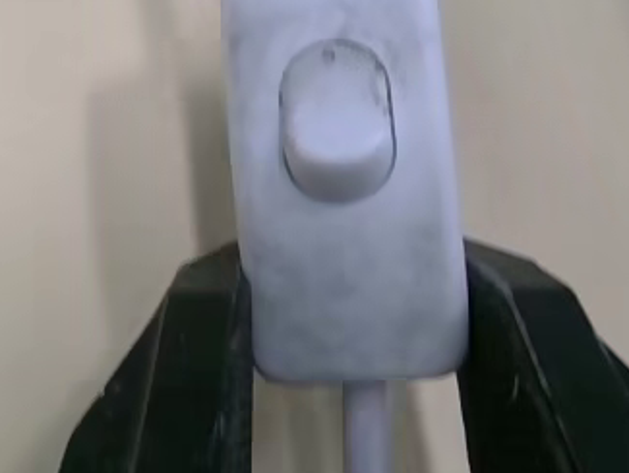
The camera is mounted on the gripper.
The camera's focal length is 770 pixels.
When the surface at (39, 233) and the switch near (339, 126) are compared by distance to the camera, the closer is the switch near (339, 126).
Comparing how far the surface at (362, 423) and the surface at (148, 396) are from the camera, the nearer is the surface at (148, 396).
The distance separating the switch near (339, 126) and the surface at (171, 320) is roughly 26 millimeters.
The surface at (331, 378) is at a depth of 84 millimeters.
